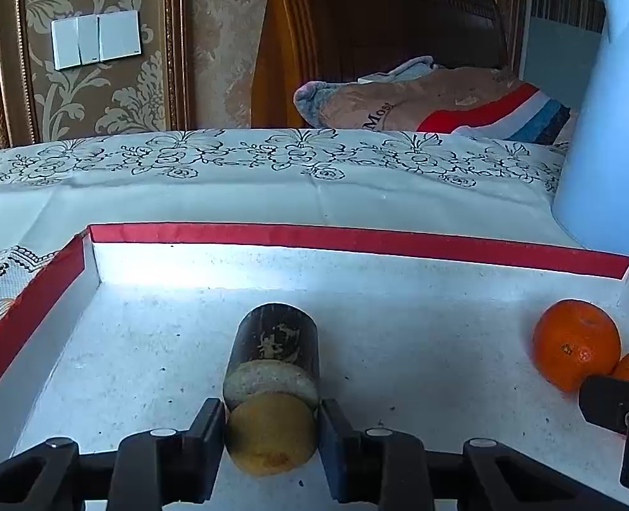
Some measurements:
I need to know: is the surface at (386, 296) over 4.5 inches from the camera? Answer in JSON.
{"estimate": true}
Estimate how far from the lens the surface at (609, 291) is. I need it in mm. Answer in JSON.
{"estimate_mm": 249}
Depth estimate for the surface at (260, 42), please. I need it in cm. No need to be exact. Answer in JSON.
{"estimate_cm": 107}
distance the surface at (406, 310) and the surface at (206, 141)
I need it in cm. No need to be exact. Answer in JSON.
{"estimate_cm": 31}
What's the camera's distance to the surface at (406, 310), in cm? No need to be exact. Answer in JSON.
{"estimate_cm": 24}
